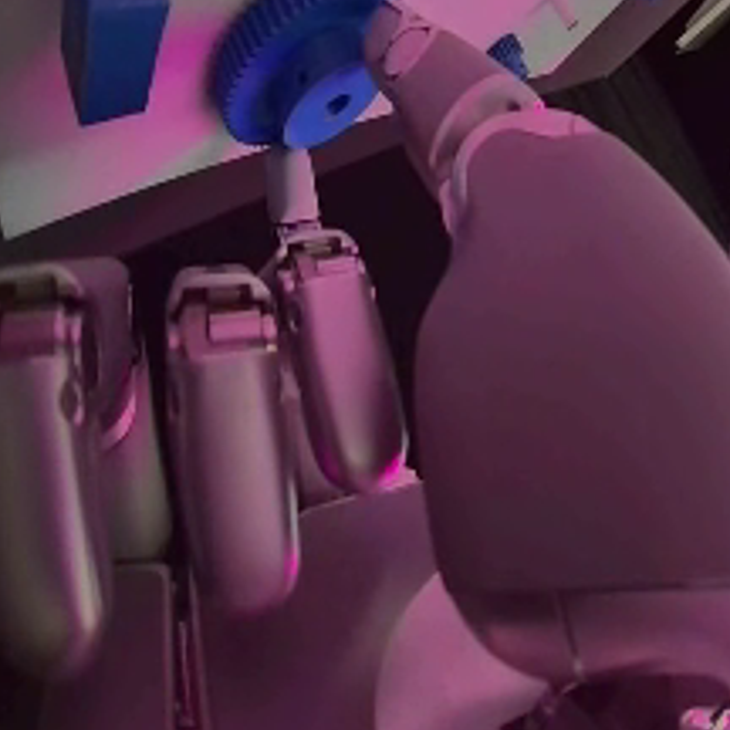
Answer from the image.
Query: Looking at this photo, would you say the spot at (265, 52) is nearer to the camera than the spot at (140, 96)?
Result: no
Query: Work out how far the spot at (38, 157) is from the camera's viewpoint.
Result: ~97 mm
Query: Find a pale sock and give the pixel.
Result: pale sock not found
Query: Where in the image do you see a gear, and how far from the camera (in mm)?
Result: (299, 52), 102 mm
